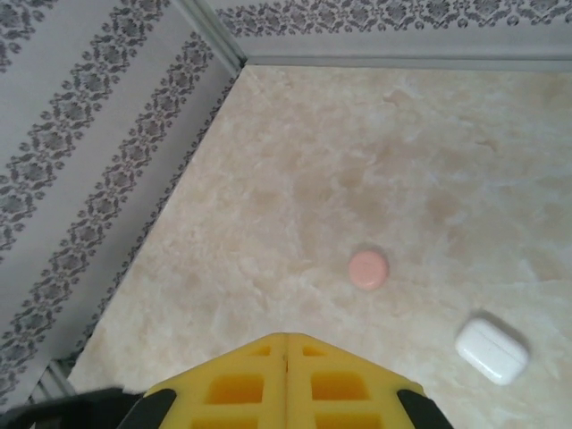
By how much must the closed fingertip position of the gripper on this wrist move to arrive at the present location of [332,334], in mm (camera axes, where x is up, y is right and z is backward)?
(-109, 57, -340)

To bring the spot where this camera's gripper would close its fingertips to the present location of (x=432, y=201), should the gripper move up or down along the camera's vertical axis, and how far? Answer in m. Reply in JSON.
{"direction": "up", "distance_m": 0.056}

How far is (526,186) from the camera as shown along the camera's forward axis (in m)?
0.396

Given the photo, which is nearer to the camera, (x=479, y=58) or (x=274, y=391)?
(x=274, y=391)

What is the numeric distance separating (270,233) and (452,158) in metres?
0.275

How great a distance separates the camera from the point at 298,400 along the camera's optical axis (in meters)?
0.061

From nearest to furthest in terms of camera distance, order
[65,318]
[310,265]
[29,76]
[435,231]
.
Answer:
[435,231] < [310,265] < [29,76] < [65,318]

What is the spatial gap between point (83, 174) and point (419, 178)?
56.5cm

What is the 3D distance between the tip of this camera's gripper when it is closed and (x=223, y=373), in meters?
0.026

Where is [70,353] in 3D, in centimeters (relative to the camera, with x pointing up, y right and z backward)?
(-27.0, -43.2, -69.5)

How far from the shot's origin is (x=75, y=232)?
2.109 feet

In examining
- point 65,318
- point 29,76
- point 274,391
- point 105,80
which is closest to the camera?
point 274,391

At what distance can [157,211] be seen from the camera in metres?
0.765

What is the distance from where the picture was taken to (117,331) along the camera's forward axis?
61.6 cm

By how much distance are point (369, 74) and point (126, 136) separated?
1.505ft

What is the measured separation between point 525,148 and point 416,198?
0.447 ft

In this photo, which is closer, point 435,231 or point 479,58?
point 435,231

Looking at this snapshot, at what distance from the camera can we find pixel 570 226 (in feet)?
1.183

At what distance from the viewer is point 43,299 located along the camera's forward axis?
0.629 m

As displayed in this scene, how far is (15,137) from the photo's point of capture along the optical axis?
535 millimetres

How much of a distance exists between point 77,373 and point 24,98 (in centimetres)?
47.0

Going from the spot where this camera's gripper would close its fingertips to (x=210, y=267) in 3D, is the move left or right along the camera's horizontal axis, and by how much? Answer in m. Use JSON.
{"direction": "left", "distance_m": 0.124}

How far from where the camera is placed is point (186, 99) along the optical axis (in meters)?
0.745

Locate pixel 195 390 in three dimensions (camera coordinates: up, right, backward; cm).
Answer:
(-3.2, -1.7, -6.5)

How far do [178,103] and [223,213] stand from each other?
291 mm

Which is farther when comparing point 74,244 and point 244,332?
point 74,244

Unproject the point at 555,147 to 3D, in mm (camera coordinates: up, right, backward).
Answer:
(80, 307, -397)
